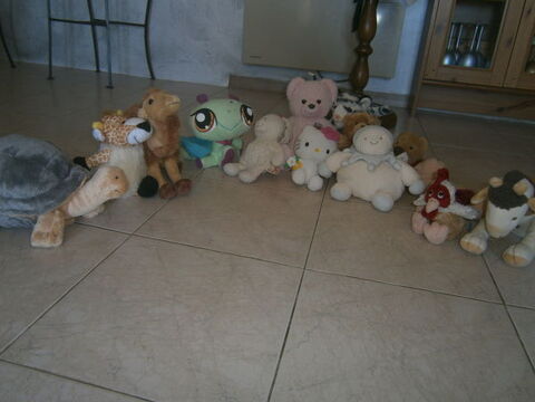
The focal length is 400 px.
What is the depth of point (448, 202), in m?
0.802
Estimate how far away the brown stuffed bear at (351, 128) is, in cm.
121.5
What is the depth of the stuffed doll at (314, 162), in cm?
106.4
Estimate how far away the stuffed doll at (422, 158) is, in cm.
112.9
